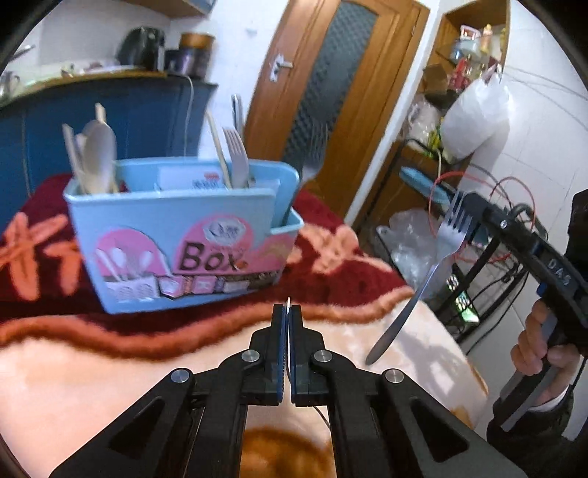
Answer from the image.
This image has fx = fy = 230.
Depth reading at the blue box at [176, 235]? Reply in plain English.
Roughly 13.4 cm from the viewpoint.
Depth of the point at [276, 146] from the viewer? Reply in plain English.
131.5 cm.
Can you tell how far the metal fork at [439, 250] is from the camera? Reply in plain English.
The metal fork at [439, 250] sits about 15.3 cm away.
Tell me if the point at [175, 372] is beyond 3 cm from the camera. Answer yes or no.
yes
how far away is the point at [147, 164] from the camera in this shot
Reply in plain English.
Around 14.6 cm.
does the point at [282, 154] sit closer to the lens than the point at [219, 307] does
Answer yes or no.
no
